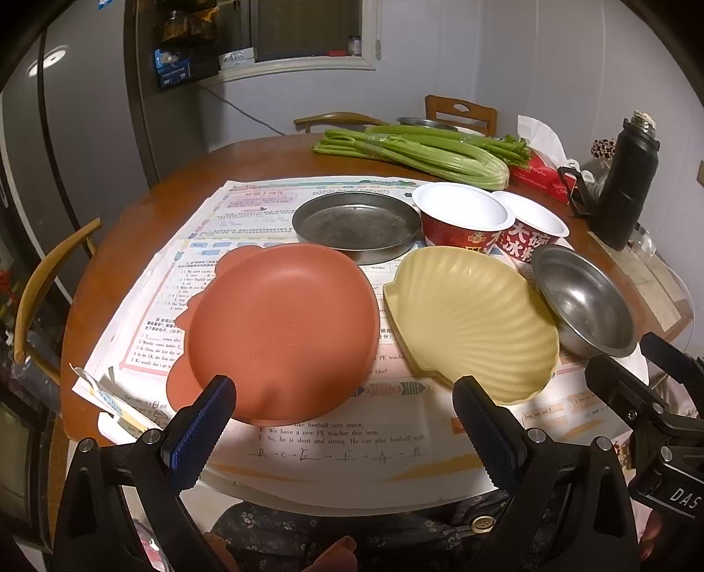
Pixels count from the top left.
How long would a straight line from the spot at (258, 267) to the spot at (411, 288) be, in cm?
13.1 cm
Where along the depth axis is the spot at (237, 487), counting from the camera, in cm?
12.1 cm
From where this photo was taken, how far away is the spot at (411, 288), in cm?
22.3 cm
Camera distance of the spot at (526, 219), in cm?
29.4 cm
